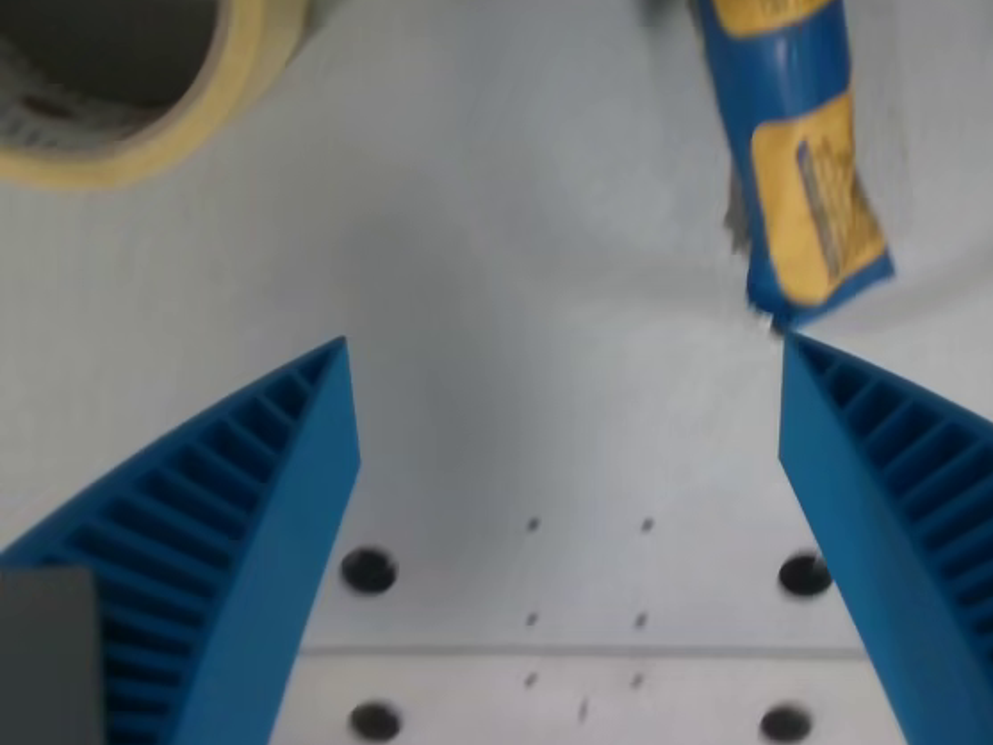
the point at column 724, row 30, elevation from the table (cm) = 2.5
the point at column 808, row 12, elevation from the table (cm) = 3.4
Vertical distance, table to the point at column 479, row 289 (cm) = 0.0
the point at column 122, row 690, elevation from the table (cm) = 21.8
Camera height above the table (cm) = 29.0
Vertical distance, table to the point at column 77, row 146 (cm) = 4.5
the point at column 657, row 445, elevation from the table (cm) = 0.0
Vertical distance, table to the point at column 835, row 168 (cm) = 3.2
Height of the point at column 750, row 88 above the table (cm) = 2.7
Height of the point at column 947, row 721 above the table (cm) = 20.9
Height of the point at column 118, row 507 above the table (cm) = 19.8
